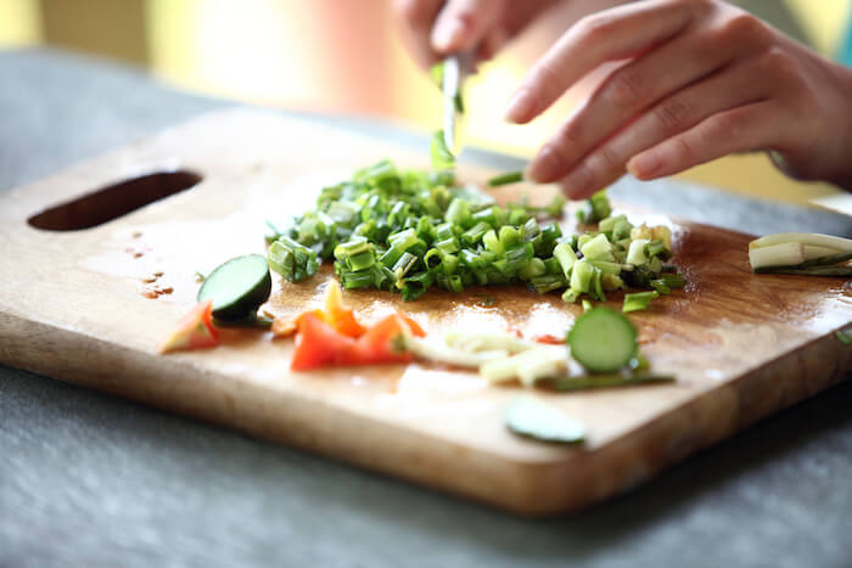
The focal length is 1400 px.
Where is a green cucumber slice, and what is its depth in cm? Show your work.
Pixel: (543, 421)
Edges: (506, 409), (584, 437)
Apparent size = √((584 - 506)² + (437 - 409)²) = 83 px
True size ≈ 3.1 cm
Distance from the camera = focal length · true size / apparent size = 1400 · 3.1 / 83 = 52.3 cm
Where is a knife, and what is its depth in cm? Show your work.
Pixel: (454, 97)
Edges: (450, 152), (457, 54)
Apparent size = √((457 - 450)² + (152 - 54)²) = 98 px
True size ≈ 5.5 cm
Distance from the camera = focal length · true size / apparent size = 1400 · 5.5 / 98 = 78.6 cm
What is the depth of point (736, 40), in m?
0.703
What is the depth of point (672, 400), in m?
0.542
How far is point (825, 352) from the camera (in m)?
0.587
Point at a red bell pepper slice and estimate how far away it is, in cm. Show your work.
Pixel: (192, 331)
Edges: (161, 353), (212, 310)
Apparent size = √((212 - 161)² + (353 - 310)²) = 67 px
True size ≈ 2.8 cm
Distance from the camera = focal length · true size / apparent size = 1400 · 2.8 / 67 = 58.5 cm
